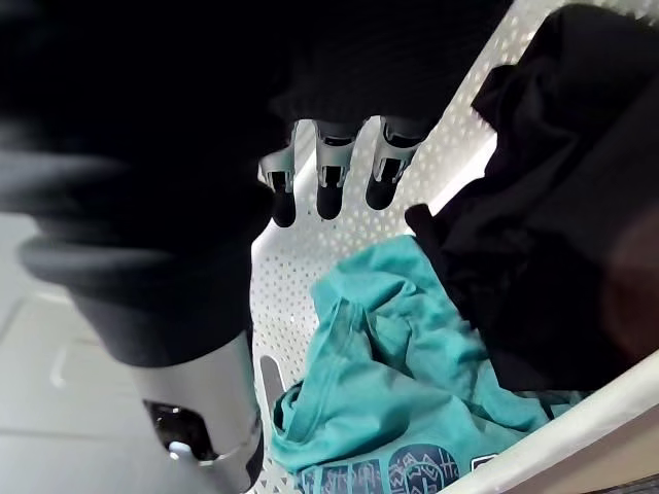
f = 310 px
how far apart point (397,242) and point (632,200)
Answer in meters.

0.154 meters

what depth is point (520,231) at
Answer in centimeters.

18.7 centimeters

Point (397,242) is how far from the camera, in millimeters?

276 millimeters

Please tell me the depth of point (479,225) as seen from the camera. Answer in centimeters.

21.4 centimeters

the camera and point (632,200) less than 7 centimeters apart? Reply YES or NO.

NO

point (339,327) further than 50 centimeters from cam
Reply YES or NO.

NO

